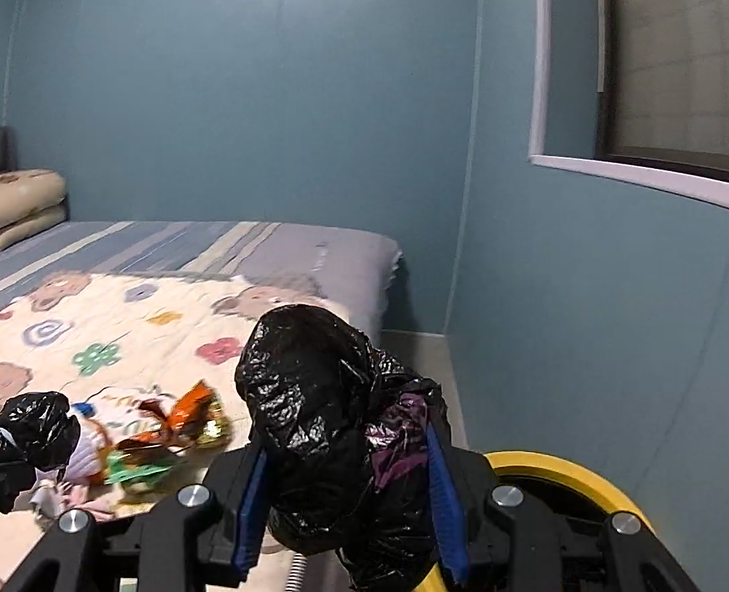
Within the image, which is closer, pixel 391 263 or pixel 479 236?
pixel 479 236

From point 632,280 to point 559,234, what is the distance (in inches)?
10.90

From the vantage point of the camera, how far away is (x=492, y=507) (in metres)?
0.073

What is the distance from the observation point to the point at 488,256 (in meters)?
1.267

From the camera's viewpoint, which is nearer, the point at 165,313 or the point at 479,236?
the point at 165,313

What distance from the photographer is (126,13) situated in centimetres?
149.0

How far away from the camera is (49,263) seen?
46.47 inches

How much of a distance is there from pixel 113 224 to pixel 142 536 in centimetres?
213.5

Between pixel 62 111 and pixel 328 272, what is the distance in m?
1.935

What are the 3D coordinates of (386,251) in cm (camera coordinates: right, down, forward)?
(8.6, -17.4, 159.3)

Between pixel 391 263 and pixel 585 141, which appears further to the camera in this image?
pixel 391 263

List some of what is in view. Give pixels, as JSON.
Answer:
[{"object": "window", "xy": [717, 45]}]

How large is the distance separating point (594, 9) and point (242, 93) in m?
1.460

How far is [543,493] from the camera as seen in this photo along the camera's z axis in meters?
0.406

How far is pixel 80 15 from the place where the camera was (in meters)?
1.477

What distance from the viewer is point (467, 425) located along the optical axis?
123.6 cm

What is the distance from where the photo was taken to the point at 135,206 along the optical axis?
185.7 centimetres

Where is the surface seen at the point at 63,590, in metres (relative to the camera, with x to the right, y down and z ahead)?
(-0.050, 0.049, 0.041)
